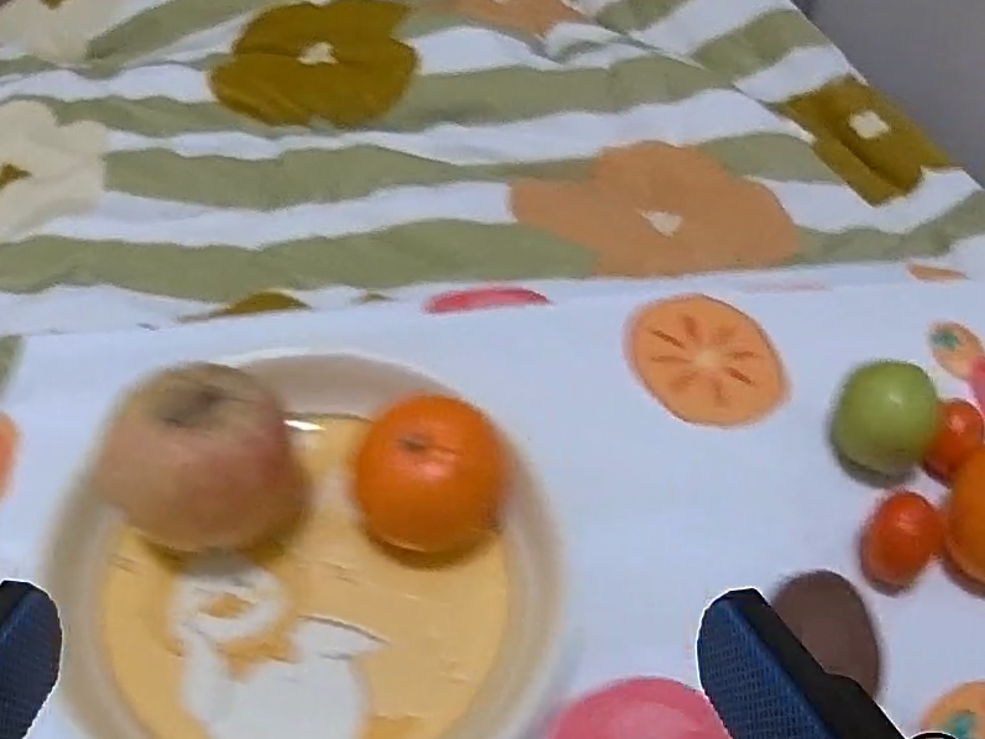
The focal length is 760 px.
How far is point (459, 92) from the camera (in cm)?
80.1
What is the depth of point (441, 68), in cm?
81.2
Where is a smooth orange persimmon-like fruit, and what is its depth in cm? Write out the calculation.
Location: (431, 467)
Endpoints: (429, 394), (429, 554)
Apparent size = 554 - 394 = 160 px
True size ≈ 5.8 cm
Distance = focal length * true size / apparent size = 760 * 5.8 / 160 = 27.6 cm
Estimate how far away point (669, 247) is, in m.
0.665
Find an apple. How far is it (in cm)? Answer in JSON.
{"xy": [891, 412], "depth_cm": 27.7}
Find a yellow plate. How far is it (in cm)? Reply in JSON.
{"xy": [376, 690], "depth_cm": 25.5}
